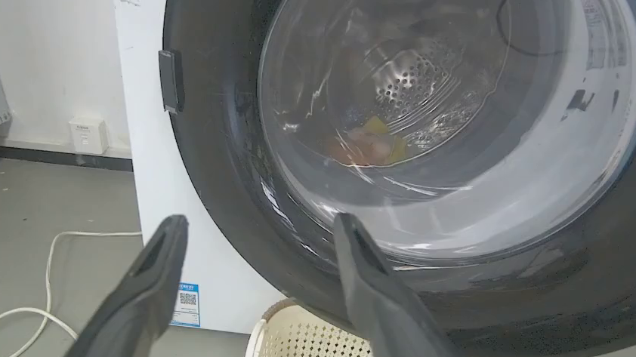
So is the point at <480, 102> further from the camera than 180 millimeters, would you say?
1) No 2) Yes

2

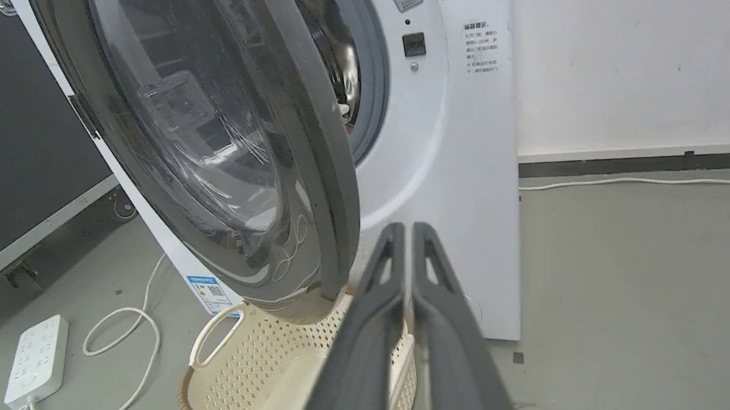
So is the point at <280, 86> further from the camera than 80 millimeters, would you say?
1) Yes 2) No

1

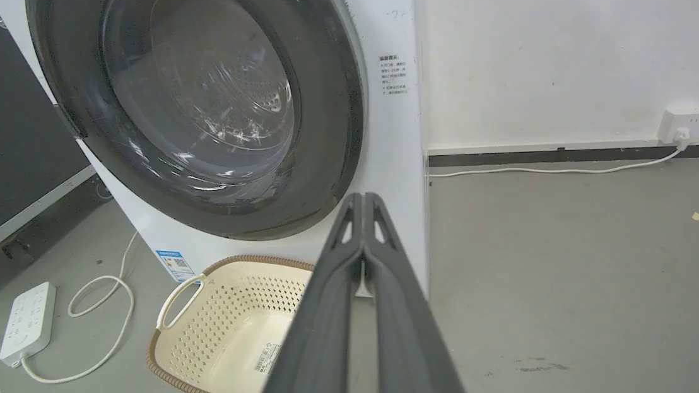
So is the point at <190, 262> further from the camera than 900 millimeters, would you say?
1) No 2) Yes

1

